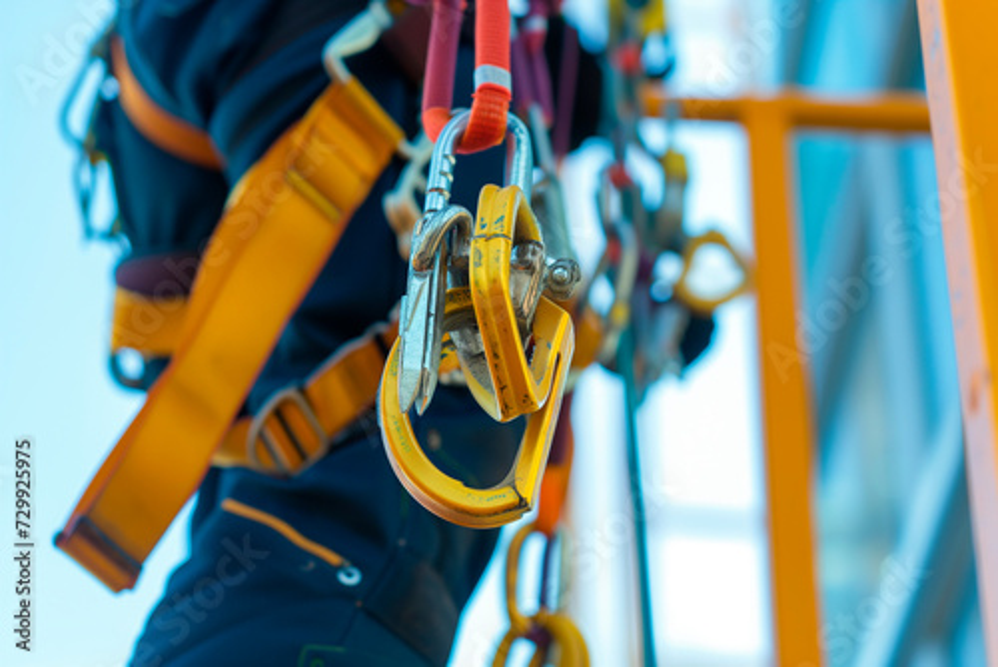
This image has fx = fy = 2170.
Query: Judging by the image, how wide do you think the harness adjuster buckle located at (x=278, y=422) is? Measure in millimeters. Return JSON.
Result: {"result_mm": 52}
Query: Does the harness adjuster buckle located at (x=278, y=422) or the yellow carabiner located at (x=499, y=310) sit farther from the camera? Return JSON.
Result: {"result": "harness adjuster buckle"}
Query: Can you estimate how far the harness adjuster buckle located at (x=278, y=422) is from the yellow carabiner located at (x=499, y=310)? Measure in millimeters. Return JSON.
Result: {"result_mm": 334}
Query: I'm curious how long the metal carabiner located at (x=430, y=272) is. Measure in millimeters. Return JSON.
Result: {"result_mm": 134}
